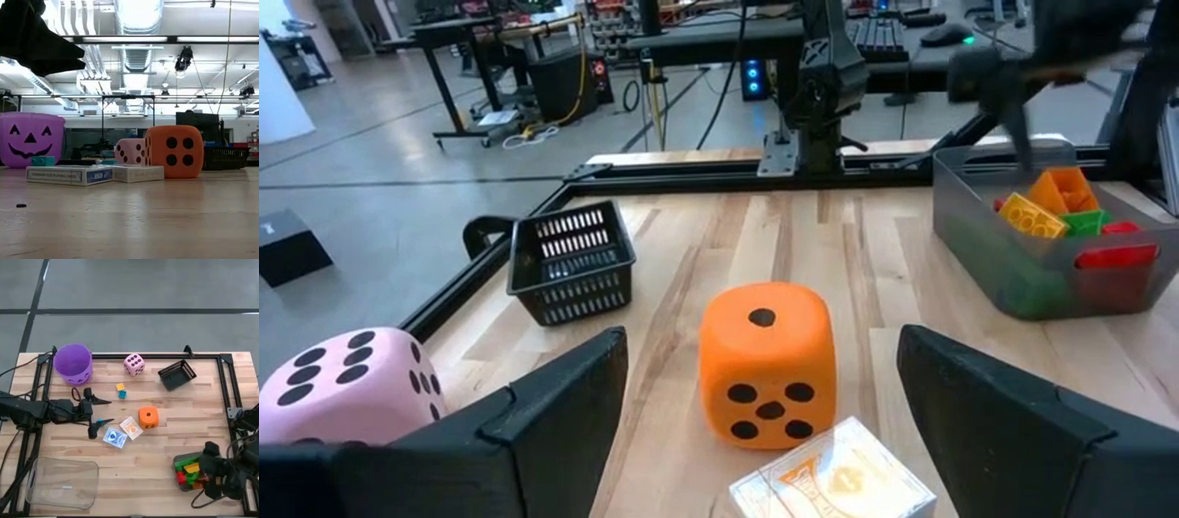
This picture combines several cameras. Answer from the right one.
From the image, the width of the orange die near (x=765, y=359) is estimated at eight centimetres.
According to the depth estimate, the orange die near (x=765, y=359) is twenty-six centimetres from the camera.
